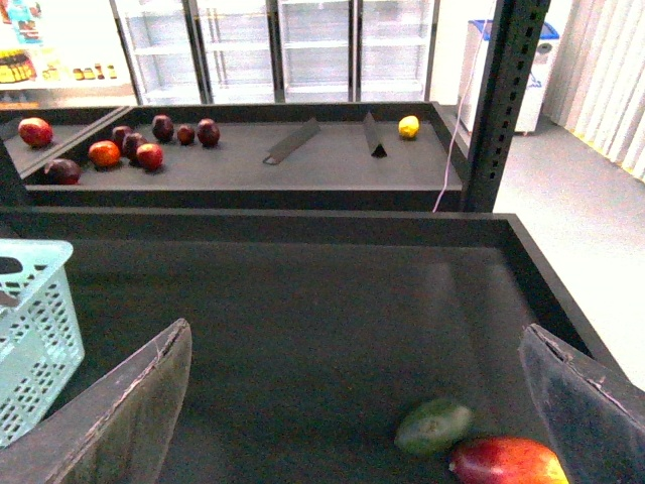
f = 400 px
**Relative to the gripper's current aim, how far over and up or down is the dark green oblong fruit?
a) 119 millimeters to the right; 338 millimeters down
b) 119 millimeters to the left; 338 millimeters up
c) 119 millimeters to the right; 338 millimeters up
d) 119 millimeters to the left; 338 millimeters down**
a) 119 millimeters to the right; 338 millimeters down

